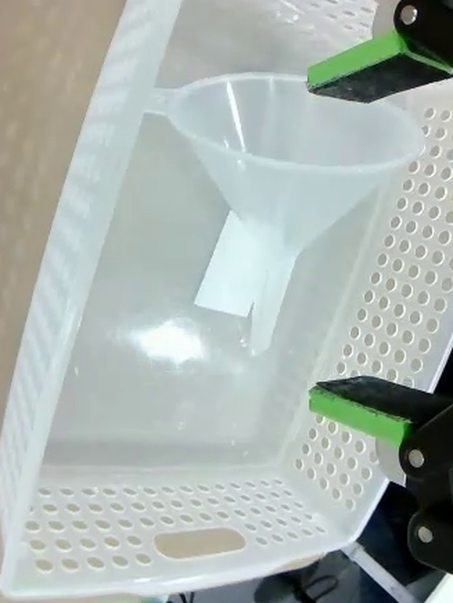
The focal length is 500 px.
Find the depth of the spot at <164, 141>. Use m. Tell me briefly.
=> Maybe 0.212 m.
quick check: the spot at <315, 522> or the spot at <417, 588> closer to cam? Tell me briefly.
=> The spot at <315, 522>, it seems.
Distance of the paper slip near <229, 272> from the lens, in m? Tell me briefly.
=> About 0.256 m from the camera.
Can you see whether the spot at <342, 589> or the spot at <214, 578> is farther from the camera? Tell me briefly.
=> The spot at <342, 589>, by depth.
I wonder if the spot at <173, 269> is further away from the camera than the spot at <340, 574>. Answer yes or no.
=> No
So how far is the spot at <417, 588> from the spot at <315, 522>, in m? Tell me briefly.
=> Around 1.381 m, point to point.
